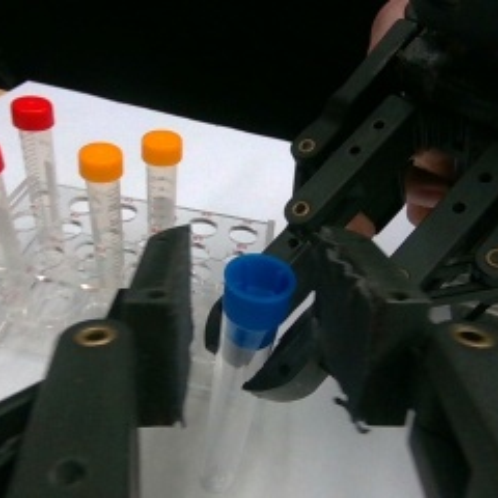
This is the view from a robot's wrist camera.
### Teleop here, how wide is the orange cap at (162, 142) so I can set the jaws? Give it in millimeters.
20 mm

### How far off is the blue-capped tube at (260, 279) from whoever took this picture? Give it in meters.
0.107 m

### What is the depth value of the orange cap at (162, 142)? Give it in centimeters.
22.9 cm

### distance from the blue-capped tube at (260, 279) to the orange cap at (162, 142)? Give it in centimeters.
14.2 cm

